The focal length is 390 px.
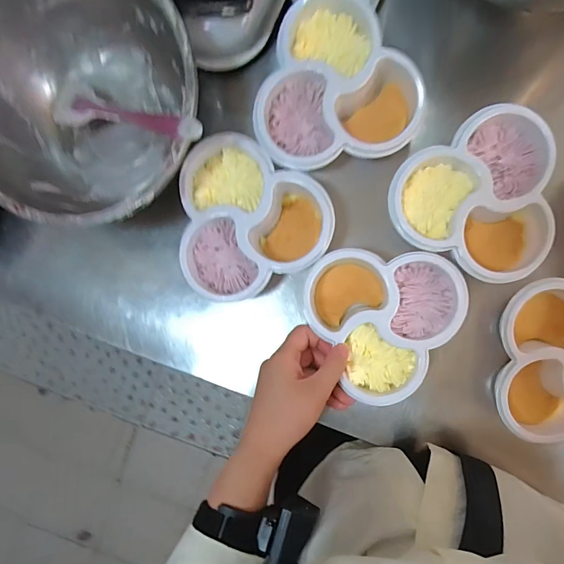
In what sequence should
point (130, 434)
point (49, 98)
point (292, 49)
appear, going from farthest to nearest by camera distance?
point (130, 434) → point (49, 98) → point (292, 49)

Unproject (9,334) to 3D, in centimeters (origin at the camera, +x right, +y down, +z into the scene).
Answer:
(-79.8, 17.1, 125.4)

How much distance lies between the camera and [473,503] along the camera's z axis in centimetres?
26.5

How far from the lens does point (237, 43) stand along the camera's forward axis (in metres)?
0.399

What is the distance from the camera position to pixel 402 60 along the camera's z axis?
0.351 m

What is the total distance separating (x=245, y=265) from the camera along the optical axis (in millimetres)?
383

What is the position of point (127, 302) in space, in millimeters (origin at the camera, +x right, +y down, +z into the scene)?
(-156, 26, 426)

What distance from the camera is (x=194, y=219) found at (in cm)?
37.7

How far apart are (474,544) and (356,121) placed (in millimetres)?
368

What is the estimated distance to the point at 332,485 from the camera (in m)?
0.344

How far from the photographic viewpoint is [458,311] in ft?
1.096

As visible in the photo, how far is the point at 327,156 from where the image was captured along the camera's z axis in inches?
14.26

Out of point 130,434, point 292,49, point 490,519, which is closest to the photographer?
point 490,519

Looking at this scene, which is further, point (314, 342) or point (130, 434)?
point (130, 434)

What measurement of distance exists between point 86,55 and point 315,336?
346 mm

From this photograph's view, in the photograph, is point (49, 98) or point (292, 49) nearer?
point (292, 49)

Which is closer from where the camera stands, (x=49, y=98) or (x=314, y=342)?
(x=314, y=342)

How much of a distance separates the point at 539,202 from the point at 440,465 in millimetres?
240

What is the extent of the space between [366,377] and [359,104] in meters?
0.253

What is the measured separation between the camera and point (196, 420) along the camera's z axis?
118.2cm

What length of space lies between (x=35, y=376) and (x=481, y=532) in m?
1.357

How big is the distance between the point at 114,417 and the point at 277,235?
1.070 m

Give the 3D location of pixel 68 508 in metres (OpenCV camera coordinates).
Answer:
(-0.677, 0.732, 1.235)
